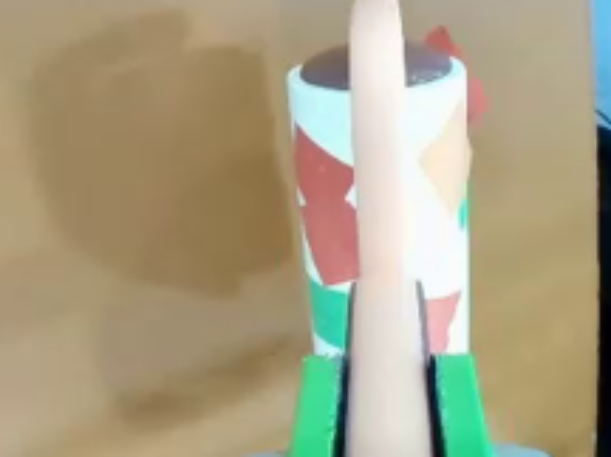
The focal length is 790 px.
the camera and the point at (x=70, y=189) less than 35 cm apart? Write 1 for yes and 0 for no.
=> 1
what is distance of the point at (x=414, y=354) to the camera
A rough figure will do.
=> The depth is 14 cm.
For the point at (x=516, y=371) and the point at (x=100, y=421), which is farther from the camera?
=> The point at (x=516, y=371).
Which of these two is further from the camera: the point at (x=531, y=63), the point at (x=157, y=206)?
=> Probably the point at (x=531, y=63).
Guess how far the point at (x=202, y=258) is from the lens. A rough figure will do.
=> Its depth is about 26 cm.
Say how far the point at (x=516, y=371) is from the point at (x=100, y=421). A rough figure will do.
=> Estimated: 19 cm.
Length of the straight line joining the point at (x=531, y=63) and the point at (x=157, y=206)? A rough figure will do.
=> I get 16 cm.
